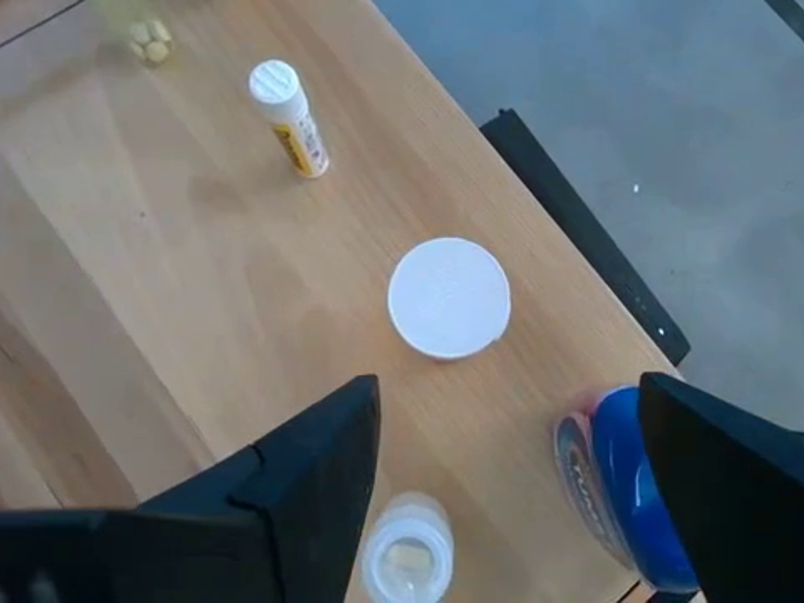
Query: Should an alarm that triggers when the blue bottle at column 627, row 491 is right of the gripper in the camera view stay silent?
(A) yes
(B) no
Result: B
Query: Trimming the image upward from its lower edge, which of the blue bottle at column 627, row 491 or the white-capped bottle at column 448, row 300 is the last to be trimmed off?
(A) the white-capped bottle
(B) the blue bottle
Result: A
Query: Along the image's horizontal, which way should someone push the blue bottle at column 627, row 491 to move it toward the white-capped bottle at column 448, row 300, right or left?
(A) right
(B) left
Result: B
